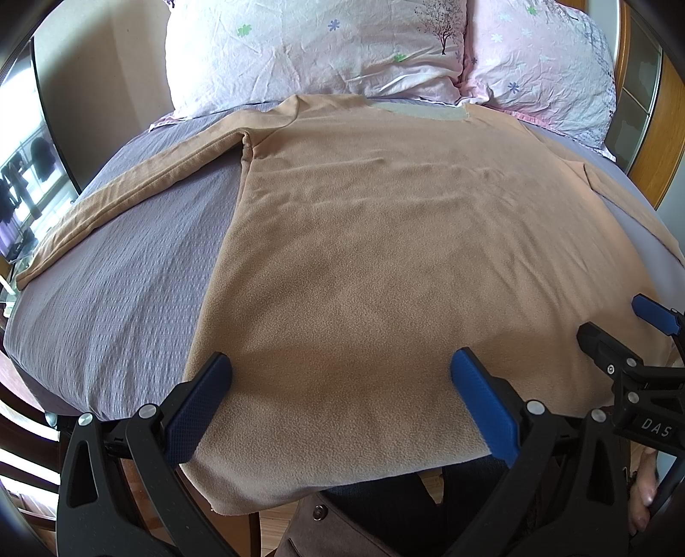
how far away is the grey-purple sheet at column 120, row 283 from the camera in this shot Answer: Around 14.1 centimeters.
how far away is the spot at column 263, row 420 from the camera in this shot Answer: Around 9.6 centimeters.
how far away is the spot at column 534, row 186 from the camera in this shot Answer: Around 20.8 centimeters.
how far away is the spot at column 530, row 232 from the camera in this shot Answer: Around 16.6 centimeters.
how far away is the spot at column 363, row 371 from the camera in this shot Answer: Around 11.2 centimeters.
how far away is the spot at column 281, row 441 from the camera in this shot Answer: Around 9.2 centimeters.
